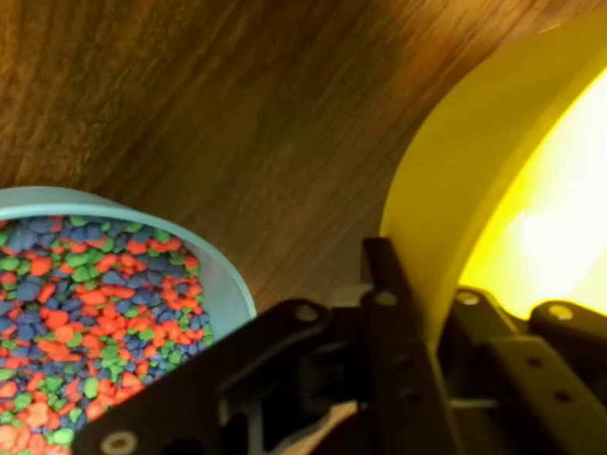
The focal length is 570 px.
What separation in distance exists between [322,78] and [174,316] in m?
0.134

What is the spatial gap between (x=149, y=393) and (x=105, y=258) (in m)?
0.137

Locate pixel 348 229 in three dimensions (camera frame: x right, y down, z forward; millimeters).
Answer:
(27, 1, 339)

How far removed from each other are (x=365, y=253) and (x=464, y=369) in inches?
2.15

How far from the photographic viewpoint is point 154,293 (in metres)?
0.250

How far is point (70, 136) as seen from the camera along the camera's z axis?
0.231m

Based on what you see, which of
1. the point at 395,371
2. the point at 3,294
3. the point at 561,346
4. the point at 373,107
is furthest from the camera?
the point at 373,107

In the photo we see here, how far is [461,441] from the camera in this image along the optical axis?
8.0 centimetres

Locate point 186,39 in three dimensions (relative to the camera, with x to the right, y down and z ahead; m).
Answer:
(-0.049, -0.078, 0.230)

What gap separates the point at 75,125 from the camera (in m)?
0.230

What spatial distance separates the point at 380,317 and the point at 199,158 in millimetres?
168

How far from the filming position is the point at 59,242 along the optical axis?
200 millimetres

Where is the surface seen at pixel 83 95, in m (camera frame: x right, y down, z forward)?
(-0.089, -0.053, 0.224)

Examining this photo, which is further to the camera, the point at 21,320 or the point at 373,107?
the point at 373,107

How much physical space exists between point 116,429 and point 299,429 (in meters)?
0.045

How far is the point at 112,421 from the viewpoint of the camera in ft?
0.291

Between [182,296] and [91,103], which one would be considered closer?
[91,103]

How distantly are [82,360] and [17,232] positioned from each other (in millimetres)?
88

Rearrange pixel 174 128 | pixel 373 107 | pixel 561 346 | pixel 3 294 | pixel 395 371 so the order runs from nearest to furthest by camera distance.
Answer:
pixel 395 371 < pixel 561 346 < pixel 3 294 < pixel 174 128 < pixel 373 107

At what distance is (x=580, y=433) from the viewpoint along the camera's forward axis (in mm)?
80

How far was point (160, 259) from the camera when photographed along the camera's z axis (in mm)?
233

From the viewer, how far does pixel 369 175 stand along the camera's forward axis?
32.2 centimetres

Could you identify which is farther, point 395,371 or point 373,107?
point 373,107
